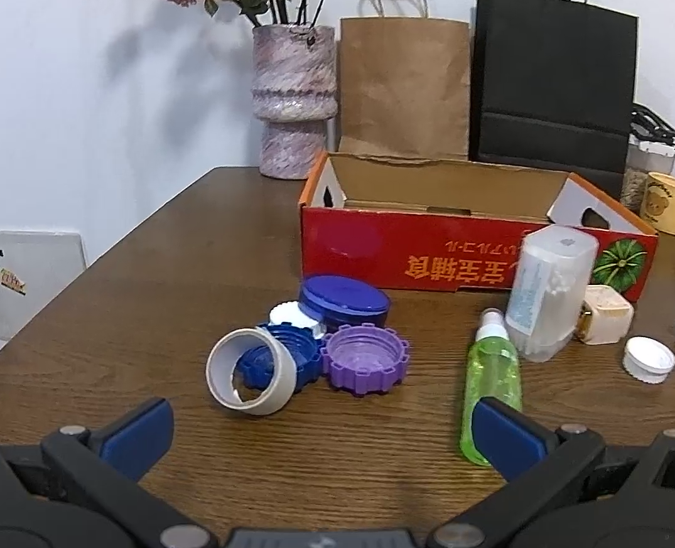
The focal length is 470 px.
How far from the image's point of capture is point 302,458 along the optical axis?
0.227 meters

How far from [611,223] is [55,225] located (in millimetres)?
1039

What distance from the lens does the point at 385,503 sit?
0.663 feet

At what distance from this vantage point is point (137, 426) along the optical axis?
10.8 cm

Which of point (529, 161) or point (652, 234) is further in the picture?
point (529, 161)

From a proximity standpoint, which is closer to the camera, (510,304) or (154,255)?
(510,304)

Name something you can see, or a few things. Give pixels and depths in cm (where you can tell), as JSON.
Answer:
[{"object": "white cap", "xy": [648, 361], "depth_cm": 27.6}, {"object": "cream plug", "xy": [608, 315], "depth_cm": 31.1}, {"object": "black bag", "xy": [554, 87], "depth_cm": 60.7}, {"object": "brown paper bag", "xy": [404, 87], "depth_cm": 67.7}, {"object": "purple lid", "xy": [365, 356], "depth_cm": 28.3}, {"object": "clear cotton-swab box", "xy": [547, 300]}]

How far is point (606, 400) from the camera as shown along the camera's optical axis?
0.265m

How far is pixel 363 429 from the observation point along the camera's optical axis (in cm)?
24.9

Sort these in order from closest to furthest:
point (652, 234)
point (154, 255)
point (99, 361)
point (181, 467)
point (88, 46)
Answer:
point (181, 467), point (99, 361), point (652, 234), point (154, 255), point (88, 46)

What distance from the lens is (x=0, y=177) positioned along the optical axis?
0.871 meters

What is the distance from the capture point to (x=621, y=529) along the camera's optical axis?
5.3cm

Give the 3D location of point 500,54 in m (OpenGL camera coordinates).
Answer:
(0.239, 0.319, -0.601)

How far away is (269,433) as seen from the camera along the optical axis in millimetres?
243

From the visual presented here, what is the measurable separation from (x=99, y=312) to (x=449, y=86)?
582 mm

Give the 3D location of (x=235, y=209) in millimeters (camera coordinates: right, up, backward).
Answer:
(-128, 82, -577)

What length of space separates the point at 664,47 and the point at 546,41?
0.311 metres

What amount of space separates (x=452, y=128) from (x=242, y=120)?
36.3 centimetres
